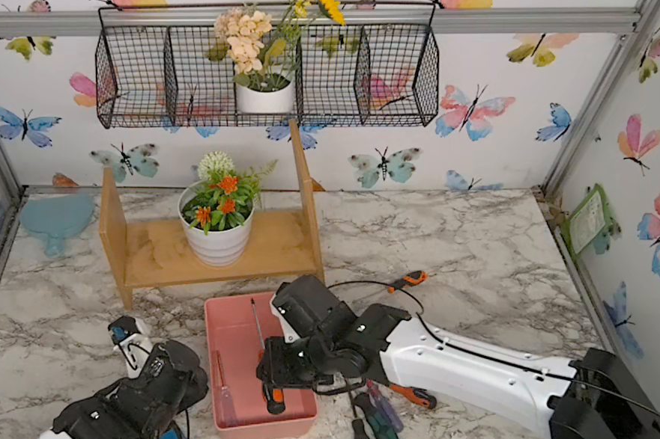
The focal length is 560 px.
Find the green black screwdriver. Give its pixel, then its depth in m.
(380, 429), 0.870 m
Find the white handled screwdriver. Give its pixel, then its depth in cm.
(226, 413), 90.6 cm
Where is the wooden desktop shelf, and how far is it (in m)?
(283, 244), 1.049 m
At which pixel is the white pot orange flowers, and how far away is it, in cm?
(216, 210), 90.1 cm
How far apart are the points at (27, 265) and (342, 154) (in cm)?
67.8
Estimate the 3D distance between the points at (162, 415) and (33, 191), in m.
0.807
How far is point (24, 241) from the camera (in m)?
1.143
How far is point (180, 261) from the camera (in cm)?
102.5
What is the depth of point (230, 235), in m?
0.923
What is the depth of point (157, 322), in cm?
102.3
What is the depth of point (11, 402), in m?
0.927
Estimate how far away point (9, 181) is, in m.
1.224
